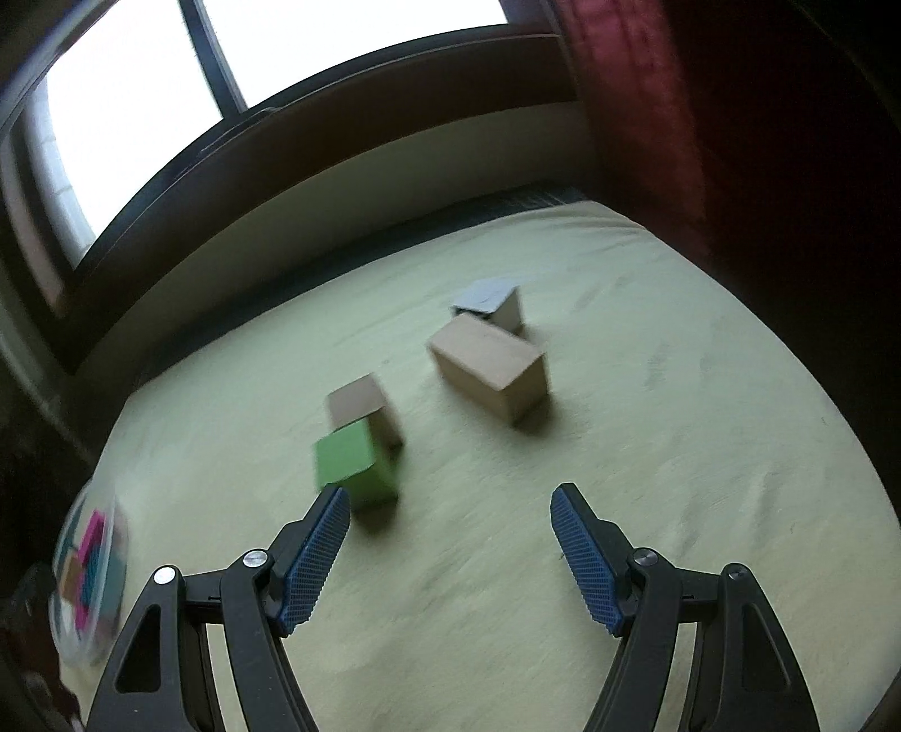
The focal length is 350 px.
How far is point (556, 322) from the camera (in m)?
0.208
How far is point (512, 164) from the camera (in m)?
0.399
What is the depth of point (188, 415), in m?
0.282
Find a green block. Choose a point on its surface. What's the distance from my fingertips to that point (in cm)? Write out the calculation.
Where the fingertips would meet: pixel (454, 488), depth ≈ 12.9 cm
Green block: pixel (352, 461), depth ≈ 14.7 cm
Forward = object depth − fingertip depth = 14.7 − 12.9 = 1.8 cm
Right of the fingertips ≈ -4.5 cm
Down from the fingertips ≈ -0.6 cm
Distance = √(forward² + right² + down²) = √(1.8² + (-4.5)² + (-0.6)²) = 4.9 cm
